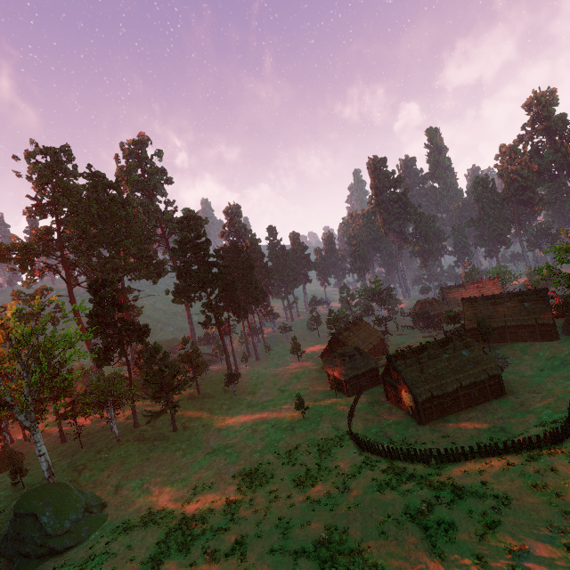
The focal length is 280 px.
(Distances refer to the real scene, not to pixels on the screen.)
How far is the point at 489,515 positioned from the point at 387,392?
2372 cm

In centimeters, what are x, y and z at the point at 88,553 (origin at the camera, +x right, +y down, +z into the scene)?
(-1737, 2375, 2520)

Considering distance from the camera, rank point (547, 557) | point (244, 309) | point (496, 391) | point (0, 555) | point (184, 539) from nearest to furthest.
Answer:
point (547, 557), point (184, 539), point (0, 555), point (496, 391), point (244, 309)

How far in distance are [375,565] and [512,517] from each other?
30.4 ft

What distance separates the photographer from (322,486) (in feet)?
87.7

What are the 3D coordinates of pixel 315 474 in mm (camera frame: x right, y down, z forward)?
(3108, 19144, 28828)

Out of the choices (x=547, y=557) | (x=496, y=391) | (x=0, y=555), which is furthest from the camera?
(x=496, y=391)

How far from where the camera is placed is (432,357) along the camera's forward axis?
1494 inches

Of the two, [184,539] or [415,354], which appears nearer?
[184,539]

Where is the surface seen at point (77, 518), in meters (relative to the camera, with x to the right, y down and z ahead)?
(-20.64, 23.30, 28.41)

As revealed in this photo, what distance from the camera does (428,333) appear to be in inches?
2584

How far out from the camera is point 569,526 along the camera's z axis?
17.1m

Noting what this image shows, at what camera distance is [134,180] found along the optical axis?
6875 cm

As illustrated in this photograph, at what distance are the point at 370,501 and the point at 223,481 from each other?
16920 mm

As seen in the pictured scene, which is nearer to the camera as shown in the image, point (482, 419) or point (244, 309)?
point (482, 419)

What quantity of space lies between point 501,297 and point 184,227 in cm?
6238

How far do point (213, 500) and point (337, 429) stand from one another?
1591 cm

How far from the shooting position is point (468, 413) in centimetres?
3447

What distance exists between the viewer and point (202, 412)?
4831 centimetres

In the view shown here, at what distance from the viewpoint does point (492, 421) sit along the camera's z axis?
32031mm

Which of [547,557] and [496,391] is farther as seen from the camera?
[496,391]

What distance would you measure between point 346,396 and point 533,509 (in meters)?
27.5

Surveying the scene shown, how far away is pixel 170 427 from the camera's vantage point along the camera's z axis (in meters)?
45.2
